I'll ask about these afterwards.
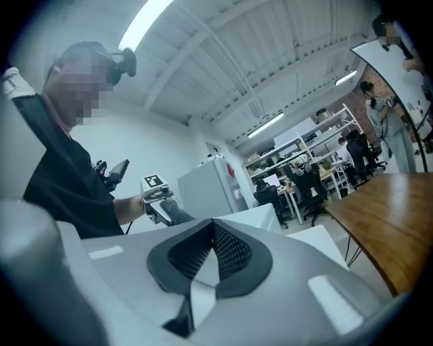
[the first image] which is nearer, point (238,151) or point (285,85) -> point (285,85)
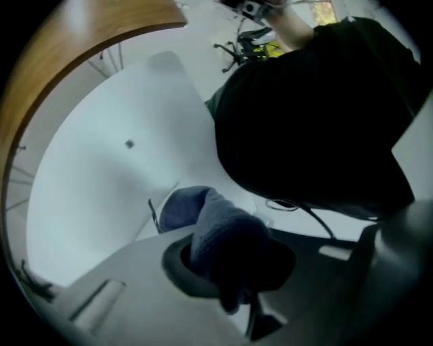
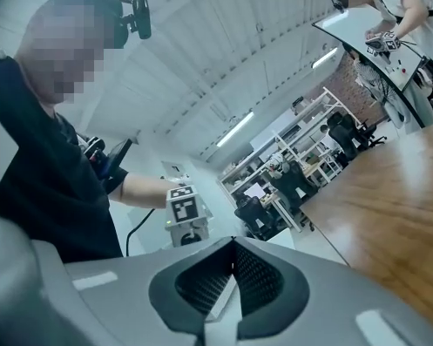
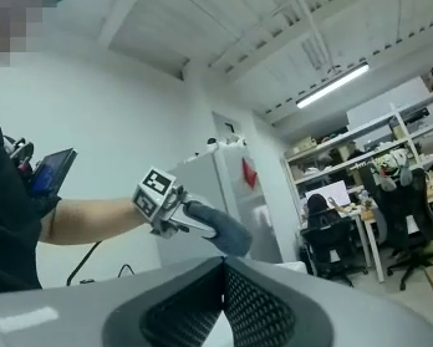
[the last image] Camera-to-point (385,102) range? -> 2.76 metres
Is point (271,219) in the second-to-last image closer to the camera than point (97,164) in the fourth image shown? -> no
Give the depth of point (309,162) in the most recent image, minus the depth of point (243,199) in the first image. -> 2.16 metres
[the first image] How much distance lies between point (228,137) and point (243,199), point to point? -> 2.66 metres
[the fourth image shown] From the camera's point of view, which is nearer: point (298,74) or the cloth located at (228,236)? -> the cloth located at (228,236)
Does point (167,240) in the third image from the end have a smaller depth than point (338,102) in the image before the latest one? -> yes
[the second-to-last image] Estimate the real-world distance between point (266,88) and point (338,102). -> 1.85 metres
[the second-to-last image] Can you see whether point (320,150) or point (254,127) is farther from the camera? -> point (254,127)
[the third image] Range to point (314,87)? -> 3.08 metres
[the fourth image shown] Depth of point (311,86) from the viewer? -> 2.82 metres
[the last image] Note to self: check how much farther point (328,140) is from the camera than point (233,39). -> 1.00 metres
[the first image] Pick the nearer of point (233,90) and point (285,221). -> point (233,90)
